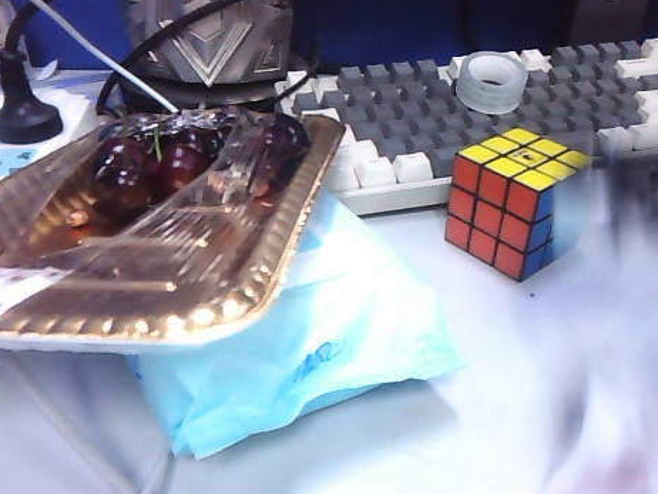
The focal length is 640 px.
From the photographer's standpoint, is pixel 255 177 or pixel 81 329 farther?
pixel 255 177

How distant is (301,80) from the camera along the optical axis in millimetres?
461

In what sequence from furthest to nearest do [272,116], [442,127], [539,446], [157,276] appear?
[442,127]
[272,116]
[539,446]
[157,276]

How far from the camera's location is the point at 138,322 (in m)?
0.188

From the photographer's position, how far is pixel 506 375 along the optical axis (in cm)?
28.3

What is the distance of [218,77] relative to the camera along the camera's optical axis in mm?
448

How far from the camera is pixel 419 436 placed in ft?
0.845

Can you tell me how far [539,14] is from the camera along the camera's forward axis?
587mm

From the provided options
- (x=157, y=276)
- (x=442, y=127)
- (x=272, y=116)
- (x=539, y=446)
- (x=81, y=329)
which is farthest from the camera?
(x=442, y=127)

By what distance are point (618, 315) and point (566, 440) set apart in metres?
0.090

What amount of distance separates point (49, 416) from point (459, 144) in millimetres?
266

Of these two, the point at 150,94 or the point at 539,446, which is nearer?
the point at 539,446

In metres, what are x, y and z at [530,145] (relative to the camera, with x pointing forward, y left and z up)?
(0.350, -0.111, 0.056)

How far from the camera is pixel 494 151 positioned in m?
0.343

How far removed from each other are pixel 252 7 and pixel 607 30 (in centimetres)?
31.6

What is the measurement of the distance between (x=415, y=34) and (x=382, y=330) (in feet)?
1.339

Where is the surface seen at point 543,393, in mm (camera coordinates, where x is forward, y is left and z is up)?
(273, -93, -64)

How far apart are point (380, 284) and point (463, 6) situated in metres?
0.400

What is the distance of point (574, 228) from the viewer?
0.349 metres

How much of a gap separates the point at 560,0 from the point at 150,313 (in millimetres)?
519

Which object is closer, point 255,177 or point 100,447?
point 100,447

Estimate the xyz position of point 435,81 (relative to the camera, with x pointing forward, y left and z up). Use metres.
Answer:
(0.450, -0.074, 0.114)

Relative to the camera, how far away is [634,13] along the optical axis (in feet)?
1.799
